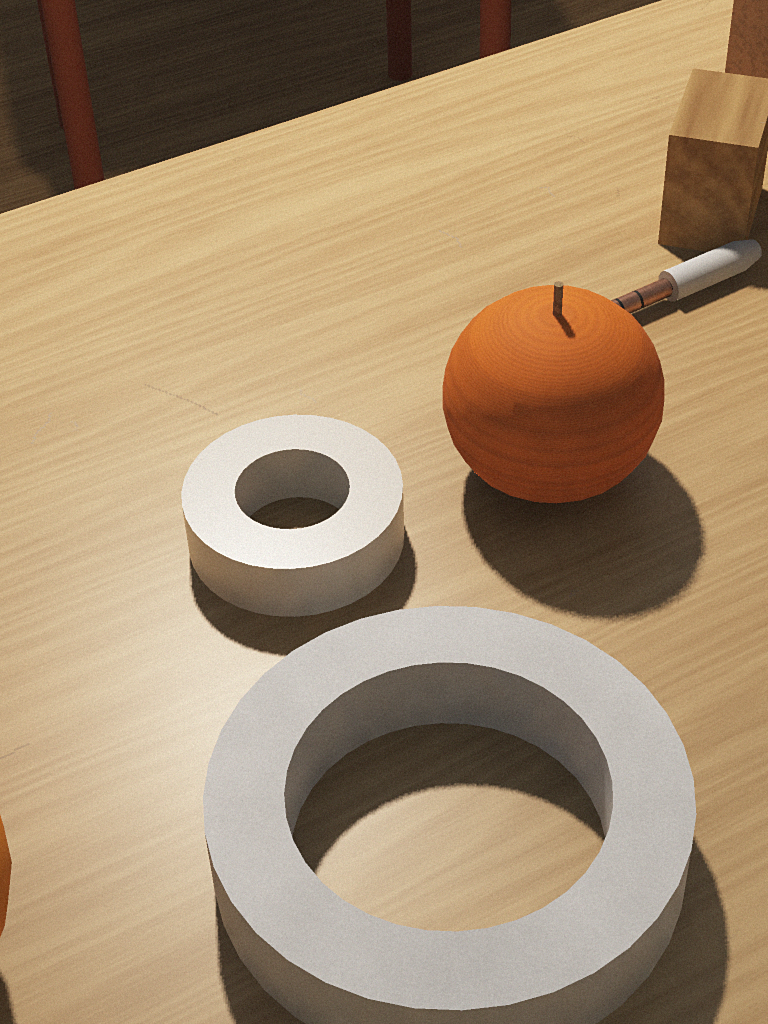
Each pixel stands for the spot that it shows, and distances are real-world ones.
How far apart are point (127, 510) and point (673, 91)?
0.286 metres

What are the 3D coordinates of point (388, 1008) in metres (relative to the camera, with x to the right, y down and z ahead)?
(0.001, 0.104, 0.367)

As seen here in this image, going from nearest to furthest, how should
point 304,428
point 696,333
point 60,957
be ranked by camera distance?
point 60,957
point 304,428
point 696,333

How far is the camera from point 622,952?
1.222 ft

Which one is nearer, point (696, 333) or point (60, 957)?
point (60, 957)

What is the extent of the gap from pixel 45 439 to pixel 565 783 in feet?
0.648

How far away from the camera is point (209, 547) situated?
469 mm

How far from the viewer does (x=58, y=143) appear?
6.354 ft

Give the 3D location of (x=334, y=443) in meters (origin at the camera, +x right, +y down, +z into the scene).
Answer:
(-0.014, -0.019, 0.496)

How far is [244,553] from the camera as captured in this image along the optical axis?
1.531ft

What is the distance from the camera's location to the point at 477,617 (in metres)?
0.441

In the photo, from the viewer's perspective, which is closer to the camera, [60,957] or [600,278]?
[60,957]

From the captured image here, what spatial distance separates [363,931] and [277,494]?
0.533ft

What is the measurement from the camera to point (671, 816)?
397mm

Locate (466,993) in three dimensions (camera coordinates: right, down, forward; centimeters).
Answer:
(1.7, 10.1, 36.7)

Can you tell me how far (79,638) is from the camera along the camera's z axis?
472 mm

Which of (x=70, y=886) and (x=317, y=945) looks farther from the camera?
(x=70, y=886)

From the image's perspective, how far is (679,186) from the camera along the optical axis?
1.880 feet

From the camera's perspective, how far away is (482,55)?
5.187 ft

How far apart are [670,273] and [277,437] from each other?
149mm

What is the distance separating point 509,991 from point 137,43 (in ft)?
6.134

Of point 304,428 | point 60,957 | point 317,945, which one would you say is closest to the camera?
point 317,945
